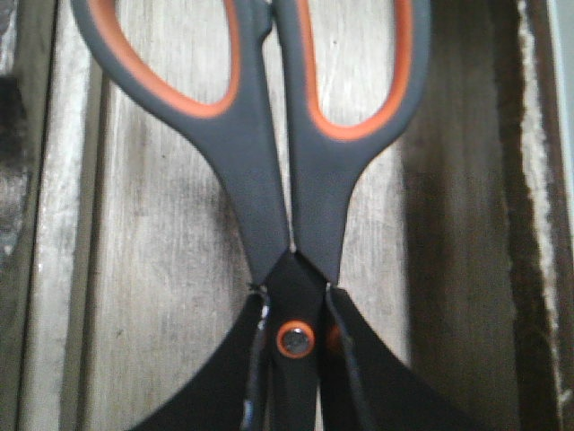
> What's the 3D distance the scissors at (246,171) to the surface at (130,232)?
7.8 cm.
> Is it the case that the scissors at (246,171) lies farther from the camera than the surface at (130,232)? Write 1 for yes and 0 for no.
0
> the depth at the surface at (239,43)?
9.9 cm.
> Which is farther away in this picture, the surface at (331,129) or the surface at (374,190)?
The surface at (374,190).
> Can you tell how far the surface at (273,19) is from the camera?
10.3 cm.
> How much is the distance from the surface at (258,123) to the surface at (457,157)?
14.0 cm.
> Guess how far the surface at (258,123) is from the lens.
10.1 cm.
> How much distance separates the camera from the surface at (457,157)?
21.1 cm.
